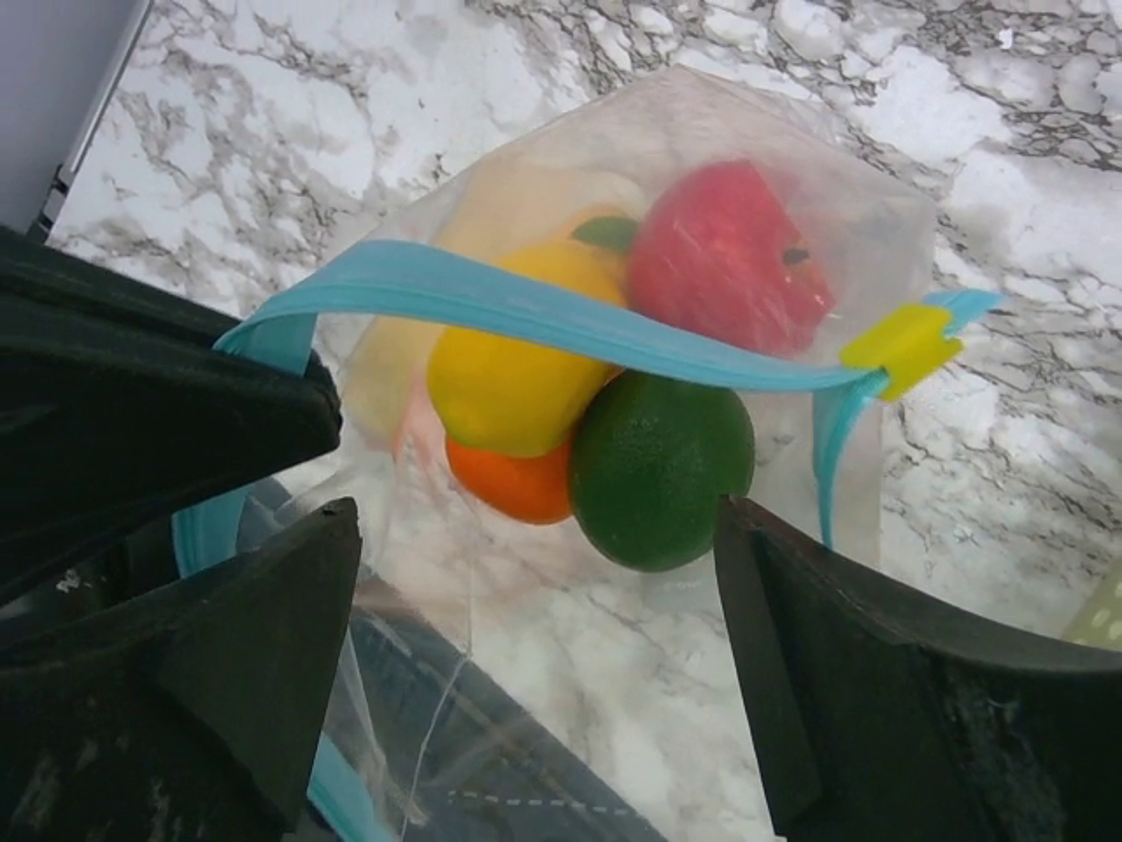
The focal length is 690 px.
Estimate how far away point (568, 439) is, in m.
0.254
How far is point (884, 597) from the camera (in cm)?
8.8
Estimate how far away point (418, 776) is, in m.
0.402
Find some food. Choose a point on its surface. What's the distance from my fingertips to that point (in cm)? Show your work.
Where the fingertips would meet: pixel (539, 516), depth: about 14.9 cm
Food: pixel (663, 446), depth: about 23.6 cm
Forward = object depth - fingertip depth = 23.6 - 14.9 = 8.7 cm
Right of the fingertips: about 3.9 cm
Down from the fingertips: about -1.3 cm
Distance = sqrt(forward^2 + right^2 + down^2) = sqrt(8.7^2 + 3.9^2 + (-1.3)^2) = 9.6 cm
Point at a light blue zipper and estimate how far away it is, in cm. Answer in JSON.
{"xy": [418, 281], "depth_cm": 8.9}
